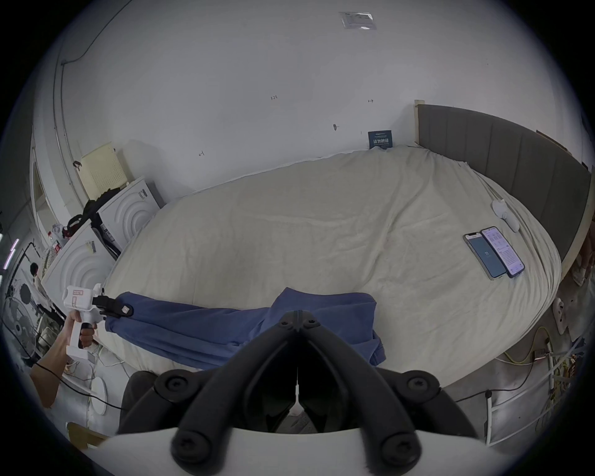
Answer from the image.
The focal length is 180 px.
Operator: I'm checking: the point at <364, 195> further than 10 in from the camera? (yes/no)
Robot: Yes
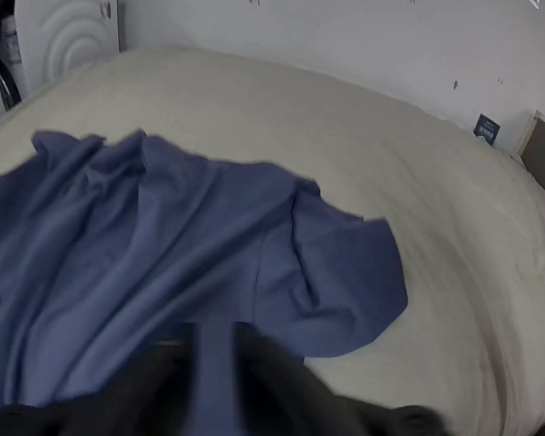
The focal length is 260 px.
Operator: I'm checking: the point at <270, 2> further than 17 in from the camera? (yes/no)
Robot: Yes
